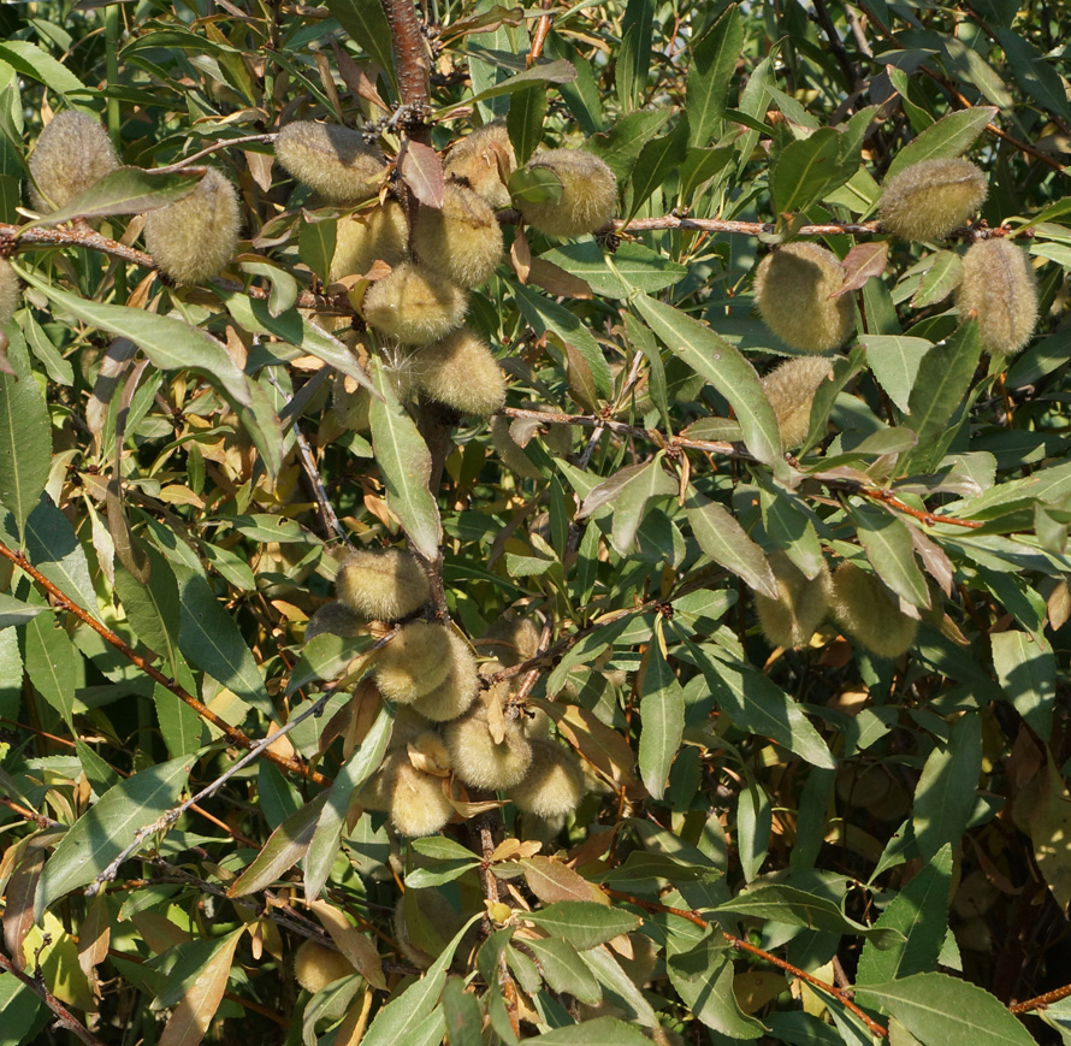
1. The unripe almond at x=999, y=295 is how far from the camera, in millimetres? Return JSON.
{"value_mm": 373}
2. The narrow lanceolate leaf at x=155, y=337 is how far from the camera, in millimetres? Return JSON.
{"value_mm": 320}
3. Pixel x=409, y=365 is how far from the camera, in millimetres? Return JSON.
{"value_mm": 373}
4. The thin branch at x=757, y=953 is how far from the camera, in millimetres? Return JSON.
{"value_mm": 412}
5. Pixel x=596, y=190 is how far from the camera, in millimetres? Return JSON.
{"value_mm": 362}
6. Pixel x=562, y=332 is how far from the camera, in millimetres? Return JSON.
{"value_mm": 387}
